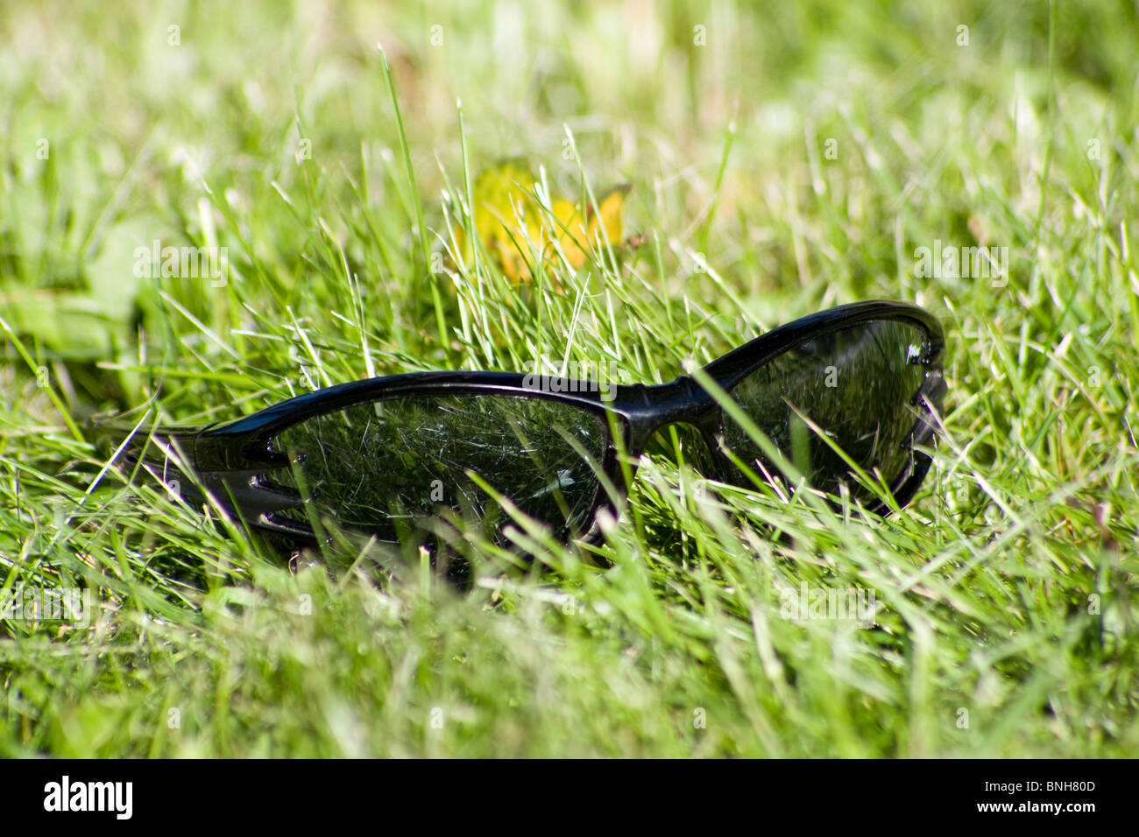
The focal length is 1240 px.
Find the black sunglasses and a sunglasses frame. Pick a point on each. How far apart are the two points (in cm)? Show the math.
Black sunglasses: at (570, 438), depth: about 20.9 cm
Sunglasses frame: at (633, 408), depth: about 20.8 cm
Offset across the image: about 1.1 cm
Depth offset = 20.9 - 20.8 = 0.1 cm
Distance = sqrt(offset across the image^2 + depth offset^2) = sqrt(1.1^2 + 0.1^2) = 1.1 cm
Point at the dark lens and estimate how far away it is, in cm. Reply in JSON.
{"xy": [439, 455], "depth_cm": 20.9}
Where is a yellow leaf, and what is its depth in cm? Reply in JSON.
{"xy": [534, 222], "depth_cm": 26.2}
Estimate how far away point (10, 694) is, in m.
0.184
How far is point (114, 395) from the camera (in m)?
0.267
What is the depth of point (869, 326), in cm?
22.4
